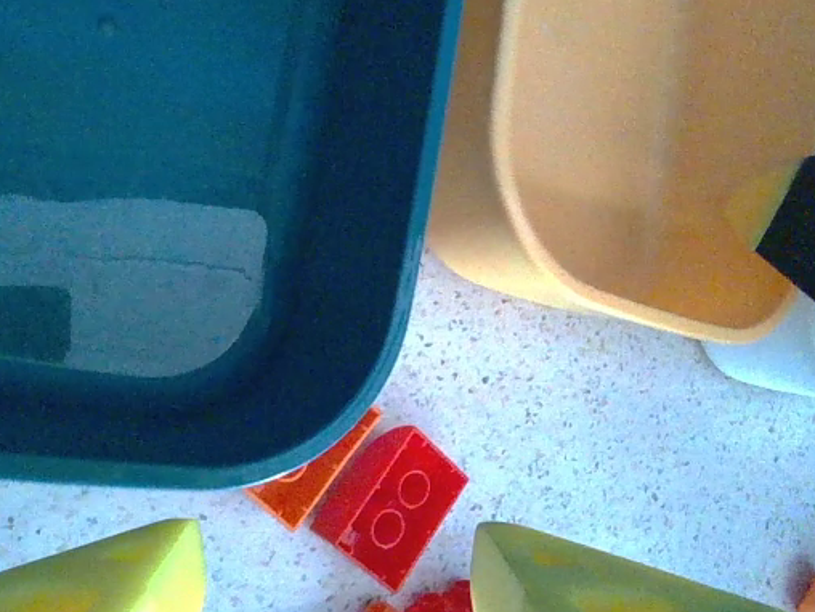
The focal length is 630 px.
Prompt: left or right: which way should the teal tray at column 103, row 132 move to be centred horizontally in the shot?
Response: Right.

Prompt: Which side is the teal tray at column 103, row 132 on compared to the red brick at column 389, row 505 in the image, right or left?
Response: Left.

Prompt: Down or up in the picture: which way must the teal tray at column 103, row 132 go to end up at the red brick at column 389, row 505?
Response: Down.

